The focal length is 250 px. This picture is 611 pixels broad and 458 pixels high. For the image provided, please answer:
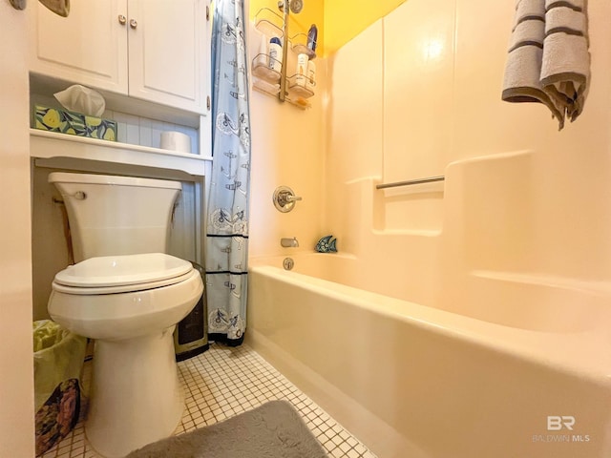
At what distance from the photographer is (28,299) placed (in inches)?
15.8

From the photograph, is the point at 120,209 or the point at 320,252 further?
the point at 320,252

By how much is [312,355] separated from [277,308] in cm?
25

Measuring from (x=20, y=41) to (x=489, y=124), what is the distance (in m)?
1.40

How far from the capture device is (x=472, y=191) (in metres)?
1.04

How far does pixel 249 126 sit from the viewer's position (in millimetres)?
1233

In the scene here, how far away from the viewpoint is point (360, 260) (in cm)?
148

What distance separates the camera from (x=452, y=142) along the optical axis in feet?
3.81

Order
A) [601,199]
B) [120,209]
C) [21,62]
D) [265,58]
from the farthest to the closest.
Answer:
[265,58] → [120,209] → [601,199] → [21,62]

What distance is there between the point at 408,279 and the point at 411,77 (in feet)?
3.47

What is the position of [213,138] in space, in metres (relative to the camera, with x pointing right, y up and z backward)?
(-0.45, 0.44, -1.20)

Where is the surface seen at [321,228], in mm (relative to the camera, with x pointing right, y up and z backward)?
(115, 3, -1803)

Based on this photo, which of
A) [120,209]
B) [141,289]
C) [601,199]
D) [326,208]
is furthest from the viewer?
[326,208]

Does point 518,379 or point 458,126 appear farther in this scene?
point 458,126

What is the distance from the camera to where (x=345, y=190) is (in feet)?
5.40

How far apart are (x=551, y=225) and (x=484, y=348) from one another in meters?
0.72

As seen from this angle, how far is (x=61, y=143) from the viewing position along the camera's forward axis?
2.83 feet

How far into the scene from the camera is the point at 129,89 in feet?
3.22

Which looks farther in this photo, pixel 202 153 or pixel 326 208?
pixel 326 208

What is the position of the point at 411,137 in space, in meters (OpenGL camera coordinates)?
(0.57, 0.49, -1.32)

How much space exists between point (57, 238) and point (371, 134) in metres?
1.66

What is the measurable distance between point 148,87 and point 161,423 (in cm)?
122

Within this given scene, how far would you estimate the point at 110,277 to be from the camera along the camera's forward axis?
0.63 m
